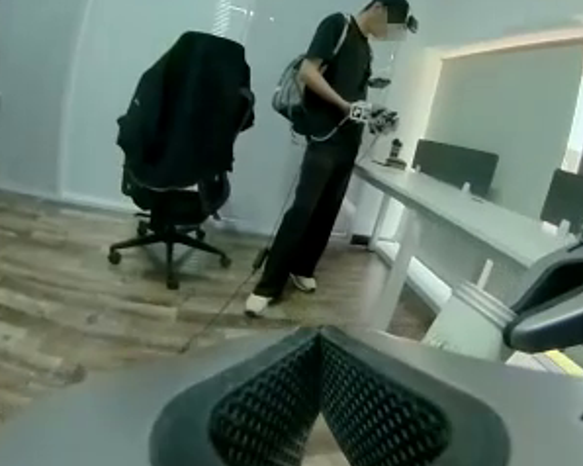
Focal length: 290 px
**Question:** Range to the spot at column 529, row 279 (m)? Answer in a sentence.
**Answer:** The depth of the spot at column 529, row 279 is 0.20 metres.

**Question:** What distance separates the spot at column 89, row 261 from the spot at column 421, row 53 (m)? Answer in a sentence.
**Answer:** The vector from the spot at column 89, row 261 to the spot at column 421, row 53 has a length of 2.69 metres.

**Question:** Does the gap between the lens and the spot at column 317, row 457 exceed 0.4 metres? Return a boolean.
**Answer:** True

